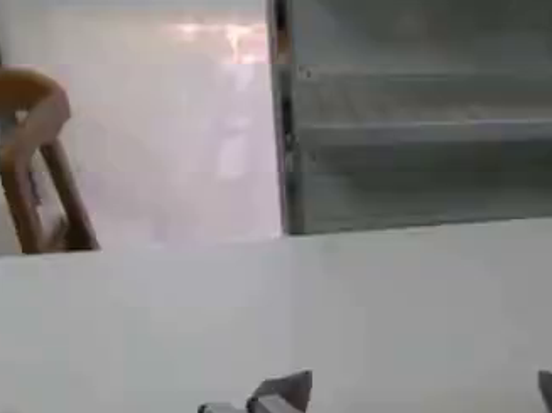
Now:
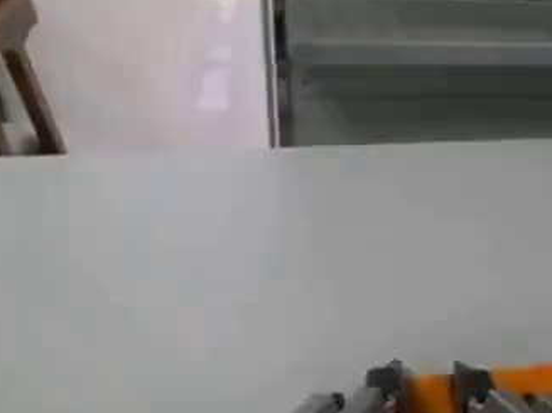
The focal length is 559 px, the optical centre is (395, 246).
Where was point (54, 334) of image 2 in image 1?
[94, 410]
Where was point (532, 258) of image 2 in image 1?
[499, 332]
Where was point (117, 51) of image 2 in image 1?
[141, 135]
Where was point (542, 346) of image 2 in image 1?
[501, 410]
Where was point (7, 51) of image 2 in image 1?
[44, 145]
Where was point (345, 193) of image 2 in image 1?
[339, 276]
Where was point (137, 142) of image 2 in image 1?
[158, 217]
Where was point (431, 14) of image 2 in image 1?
[428, 94]
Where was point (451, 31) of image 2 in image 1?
[447, 109]
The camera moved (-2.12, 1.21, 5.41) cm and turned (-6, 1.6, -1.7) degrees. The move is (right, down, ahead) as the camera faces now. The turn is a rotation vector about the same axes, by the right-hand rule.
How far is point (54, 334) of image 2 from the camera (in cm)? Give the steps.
In image 1: (94, 410)
Lens distortion: small
Without the rotation = (94, 410) rotated by (6, -1.6, 1.7) degrees = (77, 341)
Parallax in x = 77 − 54 = 23 px
Pixels from centre = 77 − 395 = -318 px
Depth = (focal length × move right − pixels from centre × move ahead) / parallax = (559 × (-2.12) − (-318) × 5.41) / 23 = (-1185.08 − (-1720.38)) / 23 = 535.3 / 23 = 23.3 cm
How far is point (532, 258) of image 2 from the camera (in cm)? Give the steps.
In image 1: (499, 332)
Lens distortion: small
Without the rotation = (499, 332) rotated by (6, -1.6, 1.7) degrees = (480, 275)
Parallax in x = 480 − 532 = -52 px
Pixels from centre = 480 − 395 = 85 px
Depth = (focal length × move right − pixels from centre × move ahead) / parallax = (559 × (-2.12) − 85 × 5.41) / (-52) = (-1185.08 − 459.85) / (-52) = -1644.93 / (-52) = 31.6 cm
